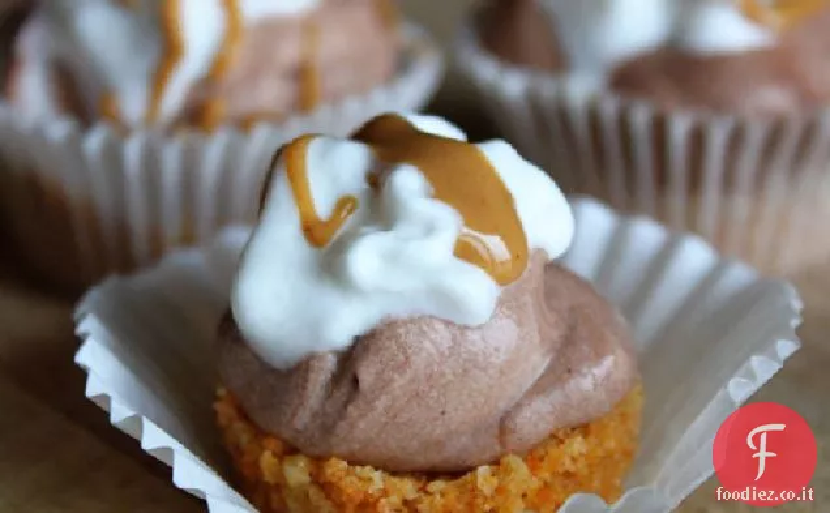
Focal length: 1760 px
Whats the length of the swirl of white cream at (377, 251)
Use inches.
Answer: About 1.7 inches, I think.
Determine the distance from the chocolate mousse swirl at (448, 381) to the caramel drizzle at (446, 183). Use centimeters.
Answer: Best guess: 2.4 centimeters.
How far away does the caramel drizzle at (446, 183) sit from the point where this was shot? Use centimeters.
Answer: Close to 21.5 centimeters.
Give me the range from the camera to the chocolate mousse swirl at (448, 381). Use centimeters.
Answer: Roughly 21.2 centimeters from the viewpoint.
